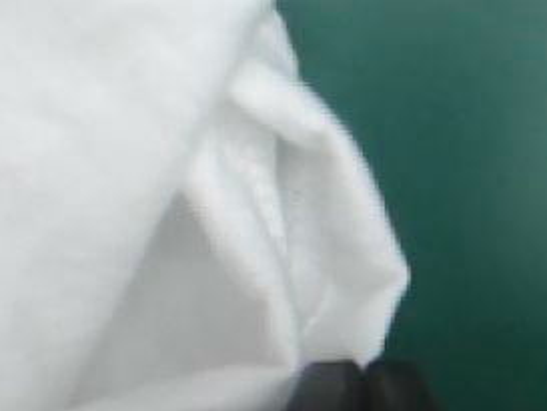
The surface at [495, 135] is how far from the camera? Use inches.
Looks like 5.1 inches.
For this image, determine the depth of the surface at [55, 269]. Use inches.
Depth: 5.2 inches.
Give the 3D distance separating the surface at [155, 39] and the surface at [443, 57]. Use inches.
The distance is about 1.5 inches.
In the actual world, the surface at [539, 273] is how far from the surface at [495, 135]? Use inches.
approx 0.8 inches
